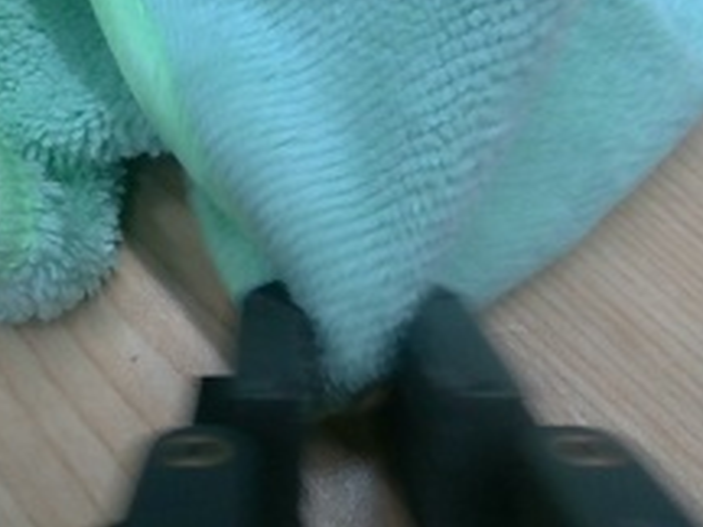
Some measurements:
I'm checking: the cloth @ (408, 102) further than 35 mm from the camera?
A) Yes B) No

A)

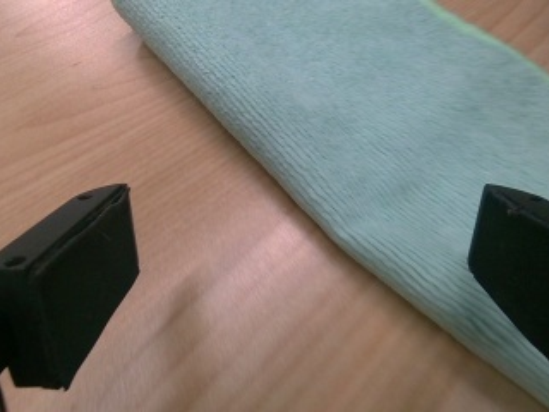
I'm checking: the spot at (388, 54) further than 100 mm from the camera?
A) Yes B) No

A)

